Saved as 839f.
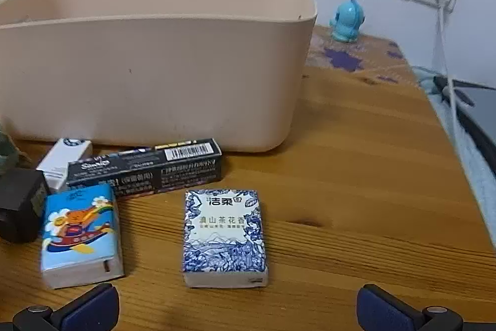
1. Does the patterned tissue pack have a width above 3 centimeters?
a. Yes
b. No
a.
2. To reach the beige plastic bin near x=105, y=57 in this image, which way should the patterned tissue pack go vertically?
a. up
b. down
a.
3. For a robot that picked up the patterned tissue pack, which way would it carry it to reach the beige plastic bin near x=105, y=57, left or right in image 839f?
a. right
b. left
b.
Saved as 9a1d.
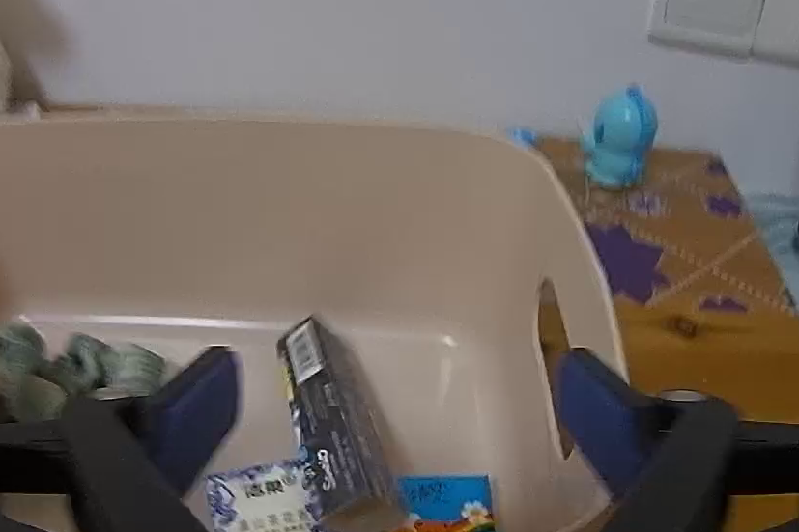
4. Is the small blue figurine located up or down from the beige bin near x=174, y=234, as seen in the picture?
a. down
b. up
b.
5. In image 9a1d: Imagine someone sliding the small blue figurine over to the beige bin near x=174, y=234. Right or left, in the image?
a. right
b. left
b.
